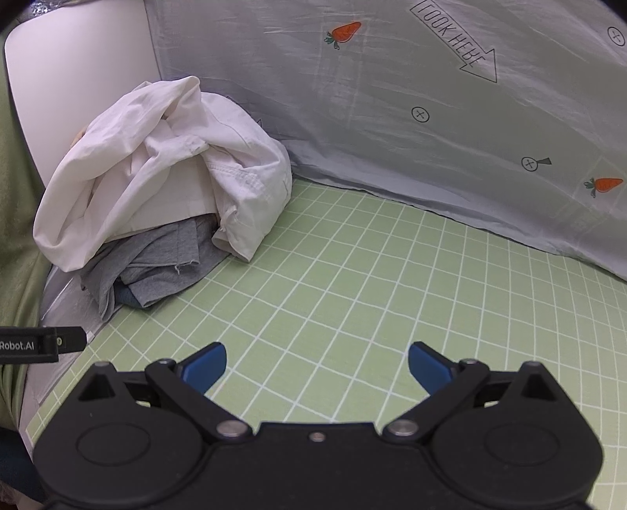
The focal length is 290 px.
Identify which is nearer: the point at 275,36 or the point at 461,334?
the point at 461,334

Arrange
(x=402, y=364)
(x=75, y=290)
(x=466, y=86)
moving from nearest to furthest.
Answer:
(x=402, y=364) < (x=466, y=86) < (x=75, y=290)

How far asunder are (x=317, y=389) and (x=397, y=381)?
0.078 m

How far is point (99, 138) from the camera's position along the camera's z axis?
25.1cm

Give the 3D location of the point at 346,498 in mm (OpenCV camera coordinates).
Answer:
(4, 37, 38)

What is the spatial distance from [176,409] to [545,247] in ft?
1.714

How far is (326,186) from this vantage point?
54.9cm

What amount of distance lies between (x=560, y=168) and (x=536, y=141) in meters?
0.058

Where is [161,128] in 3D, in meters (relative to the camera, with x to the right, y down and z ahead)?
(-0.207, -0.187, 0.308)

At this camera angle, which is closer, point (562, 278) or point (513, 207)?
point (562, 278)

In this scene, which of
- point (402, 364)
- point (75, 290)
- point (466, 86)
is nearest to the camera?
point (402, 364)

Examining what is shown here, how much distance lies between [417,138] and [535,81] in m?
0.223

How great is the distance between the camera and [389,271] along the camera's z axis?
37.3 centimetres

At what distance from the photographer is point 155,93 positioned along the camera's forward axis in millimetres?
279

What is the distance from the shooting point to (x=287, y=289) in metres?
0.361

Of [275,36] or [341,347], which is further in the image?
[275,36]

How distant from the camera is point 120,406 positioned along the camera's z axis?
2.09 inches

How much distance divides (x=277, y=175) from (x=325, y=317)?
0.188 meters

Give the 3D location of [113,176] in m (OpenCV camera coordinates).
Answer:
(-0.281, -0.131, 0.310)

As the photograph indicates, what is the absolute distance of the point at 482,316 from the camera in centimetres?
30.7

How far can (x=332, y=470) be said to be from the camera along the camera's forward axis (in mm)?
44

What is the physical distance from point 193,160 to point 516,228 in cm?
52.1

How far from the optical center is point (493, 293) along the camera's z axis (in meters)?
0.331
